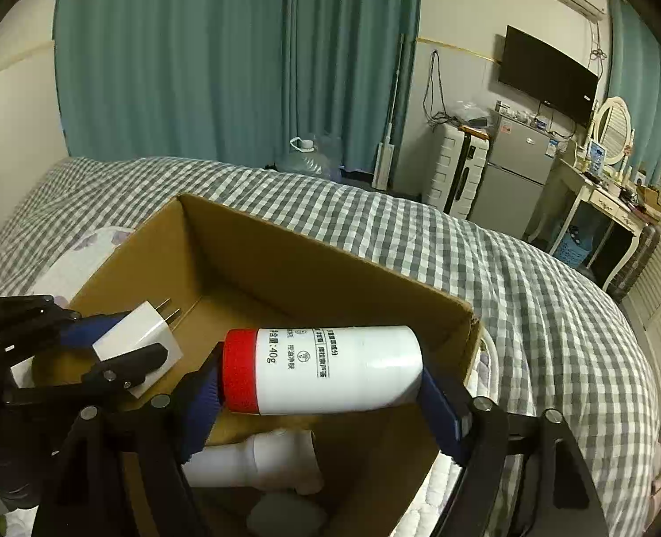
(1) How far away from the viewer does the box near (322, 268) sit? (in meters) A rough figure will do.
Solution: 0.16m
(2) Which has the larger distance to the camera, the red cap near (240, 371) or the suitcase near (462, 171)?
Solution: the suitcase
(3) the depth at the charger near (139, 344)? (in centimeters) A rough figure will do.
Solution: 13cm
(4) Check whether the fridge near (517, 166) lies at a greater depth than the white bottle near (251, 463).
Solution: yes
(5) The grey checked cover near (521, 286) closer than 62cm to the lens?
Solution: yes
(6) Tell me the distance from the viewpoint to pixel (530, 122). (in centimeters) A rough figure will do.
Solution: 109cm
